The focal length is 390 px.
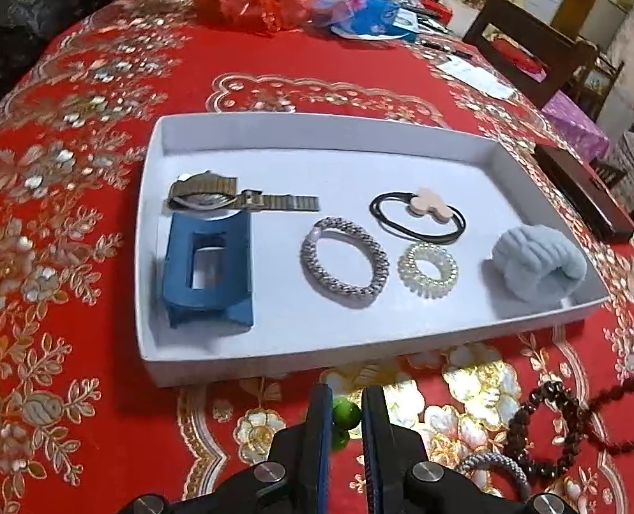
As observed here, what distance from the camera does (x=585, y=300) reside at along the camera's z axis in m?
0.278

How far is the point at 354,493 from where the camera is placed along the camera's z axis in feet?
0.541

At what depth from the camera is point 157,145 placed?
275mm

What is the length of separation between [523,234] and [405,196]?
0.099 m

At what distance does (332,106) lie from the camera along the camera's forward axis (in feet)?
1.346

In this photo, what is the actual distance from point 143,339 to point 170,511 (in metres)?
0.114

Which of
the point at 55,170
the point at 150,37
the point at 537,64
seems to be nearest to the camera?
the point at 55,170

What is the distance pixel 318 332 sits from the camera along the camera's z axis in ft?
0.720

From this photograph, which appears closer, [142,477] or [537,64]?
[142,477]

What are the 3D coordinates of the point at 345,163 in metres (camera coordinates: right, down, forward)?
(0.023, -0.081, 0.334)

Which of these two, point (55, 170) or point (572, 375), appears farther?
point (55, 170)

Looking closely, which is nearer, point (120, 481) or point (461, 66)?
point (120, 481)

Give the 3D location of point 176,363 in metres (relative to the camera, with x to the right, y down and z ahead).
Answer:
(-0.063, 0.046, 0.163)

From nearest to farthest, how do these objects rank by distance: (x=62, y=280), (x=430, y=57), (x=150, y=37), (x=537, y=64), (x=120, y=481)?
(x=120, y=481)
(x=62, y=280)
(x=150, y=37)
(x=430, y=57)
(x=537, y=64)

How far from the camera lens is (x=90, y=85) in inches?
14.54

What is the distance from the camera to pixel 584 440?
203mm

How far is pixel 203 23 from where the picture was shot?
21.59 inches

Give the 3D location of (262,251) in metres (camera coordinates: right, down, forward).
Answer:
(-0.035, -0.004, 0.251)

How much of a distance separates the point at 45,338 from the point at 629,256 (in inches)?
22.70

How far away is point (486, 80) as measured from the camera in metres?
0.640

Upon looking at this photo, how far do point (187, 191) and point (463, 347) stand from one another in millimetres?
210

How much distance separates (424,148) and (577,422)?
28.0 centimetres

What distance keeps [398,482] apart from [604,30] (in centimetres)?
408.9
